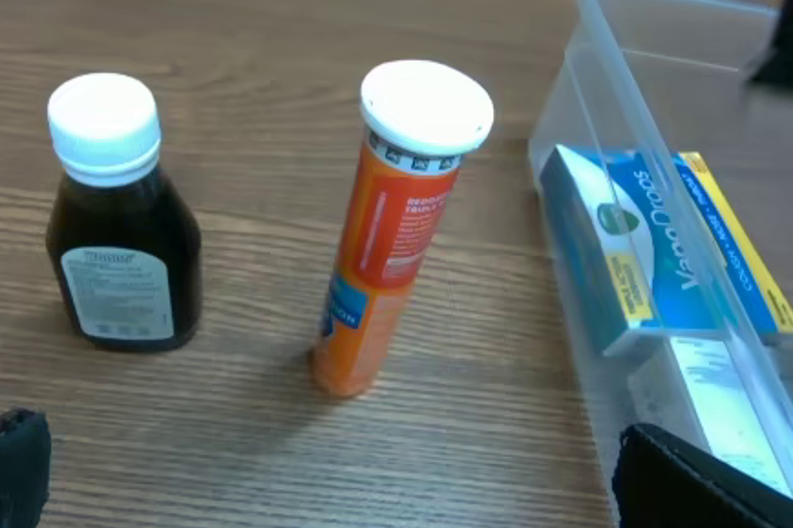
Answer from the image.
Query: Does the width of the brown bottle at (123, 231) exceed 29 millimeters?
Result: Yes
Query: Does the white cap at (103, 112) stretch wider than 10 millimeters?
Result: Yes
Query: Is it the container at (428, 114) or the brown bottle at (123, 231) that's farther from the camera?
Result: brown bottle
